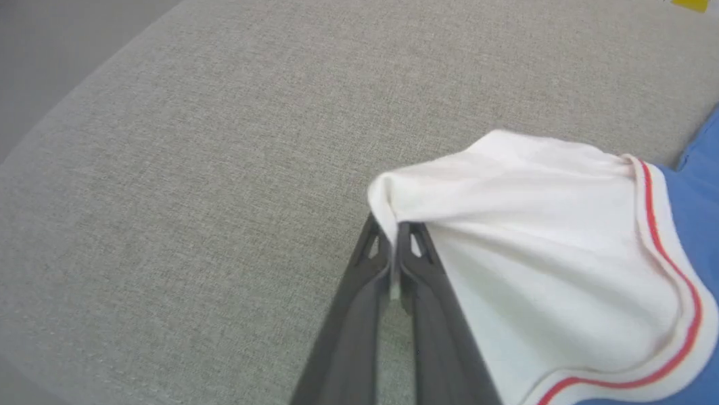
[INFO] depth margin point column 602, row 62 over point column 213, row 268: 61 millimeters
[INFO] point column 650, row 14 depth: 265 millimeters
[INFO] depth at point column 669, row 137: 194 millimeters
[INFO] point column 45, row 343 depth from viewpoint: 162 millimeters
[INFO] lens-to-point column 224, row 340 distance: 155 millimeters
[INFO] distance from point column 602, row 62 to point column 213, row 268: 288 millimeters
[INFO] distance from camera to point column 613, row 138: 191 millimeters
